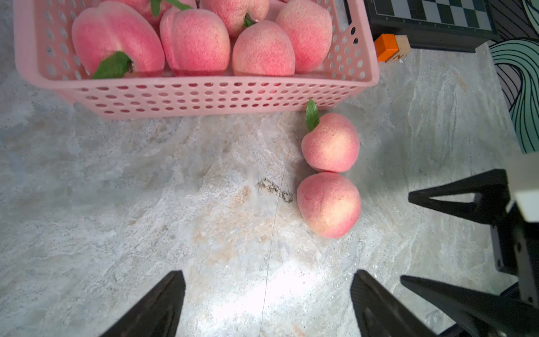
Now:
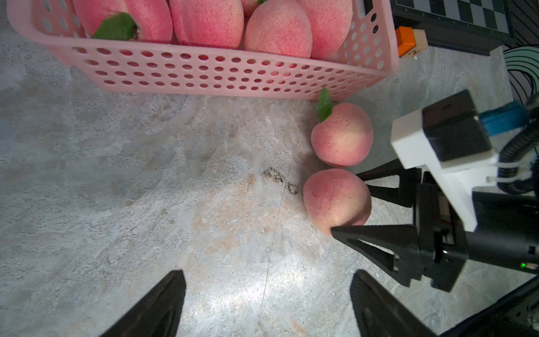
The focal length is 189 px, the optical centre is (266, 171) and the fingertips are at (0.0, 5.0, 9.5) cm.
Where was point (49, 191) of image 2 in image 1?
[58, 216]
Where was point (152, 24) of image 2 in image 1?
[145, 58]
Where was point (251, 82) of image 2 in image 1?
[240, 101]
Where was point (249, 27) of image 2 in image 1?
[235, 51]
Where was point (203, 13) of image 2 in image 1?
[191, 44]
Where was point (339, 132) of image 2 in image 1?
[326, 142]
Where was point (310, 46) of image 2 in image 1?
[293, 64]
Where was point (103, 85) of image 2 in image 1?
[103, 115]
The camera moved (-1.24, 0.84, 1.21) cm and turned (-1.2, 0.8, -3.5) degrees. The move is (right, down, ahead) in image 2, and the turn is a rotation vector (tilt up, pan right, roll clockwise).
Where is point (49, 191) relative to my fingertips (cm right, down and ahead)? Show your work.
In image 1: (58, 216)
Lens distortion: small
With the camera's turn undone = (58, 216) rotated by (1.2, -0.8, 3.5) degrees = (51, 200)
Disparity in y = 200 - 191 = 9 px, too small to triangulate
Depth by eye ~ 18.0 cm
Right of the camera ~ -20.8 cm
Down from the camera ~ 1.8 cm
Offset = (right, down, depth) - fingertips = (-20.8, 1.8, 18.0) - (0.0, 5.0, 9.5) = (-20.8, -3.2, 8.5) cm
Would closing now pinch that exact spot? no
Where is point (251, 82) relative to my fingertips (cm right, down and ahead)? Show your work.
In image 1: (240, 101)
Lens distortion: small, but non-square pixels can throw off triangulation
Depth by eye ~ 21.2 cm
Right of the camera ~ -1.7 cm
Down from the camera ~ -9.3 cm
Offset = (right, down, depth) - fingertips = (-1.7, -9.3, 21.2) - (0.0, 5.0, 9.5) = (-1.7, -14.3, 11.7) cm
Would closing now pinch that exact spot? no
